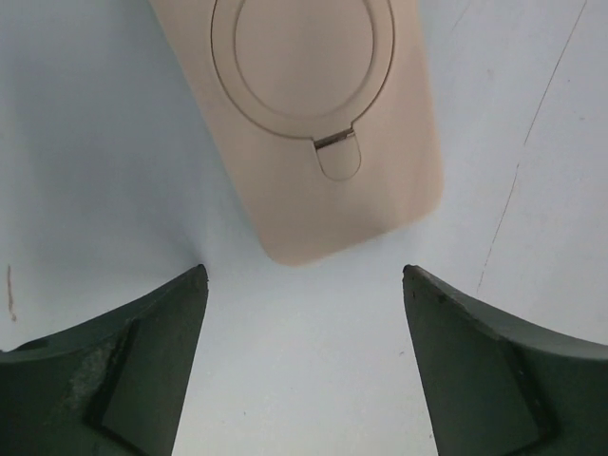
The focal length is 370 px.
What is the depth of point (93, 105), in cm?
11.9
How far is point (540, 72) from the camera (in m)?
0.14
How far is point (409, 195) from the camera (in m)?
0.15
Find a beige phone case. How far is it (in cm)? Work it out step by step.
Pixel: (311, 90)
Edges: (213, 137), (425, 56)
Size in the image = sqrt((425 - 213)**2 + (137 - 56)**2) = 227 px
Actual size ~ 7.7 cm
Depth = focal length * actual size / size in the image = 370 * 7.7 / 227 = 12.6 cm
